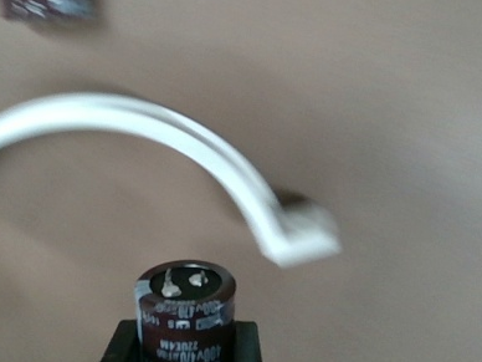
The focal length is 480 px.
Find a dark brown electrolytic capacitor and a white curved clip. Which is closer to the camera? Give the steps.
Dark brown electrolytic capacitor: pixel (185, 334), depth ≈ 13.0 cm
White curved clip: pixel (65, 122), depth ≈ 17.6 cm
Comparison: 13.0 < 17.6
Answer: dark brown electrolytic capacitor
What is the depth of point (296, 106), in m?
0.193
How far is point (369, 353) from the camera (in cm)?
23.8
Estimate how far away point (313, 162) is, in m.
0.202
